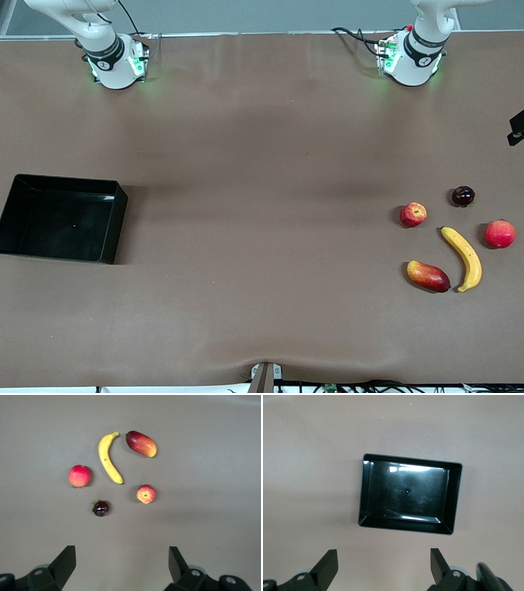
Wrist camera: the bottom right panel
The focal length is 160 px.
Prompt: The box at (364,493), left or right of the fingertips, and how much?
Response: Left by 93 mm.

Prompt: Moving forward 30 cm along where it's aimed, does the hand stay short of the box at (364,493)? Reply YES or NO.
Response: YES.

